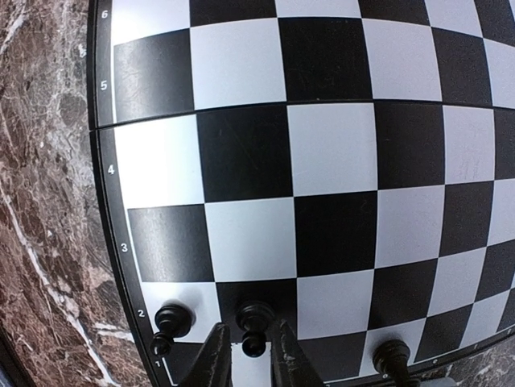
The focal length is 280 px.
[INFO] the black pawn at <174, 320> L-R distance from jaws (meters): left: 0.031
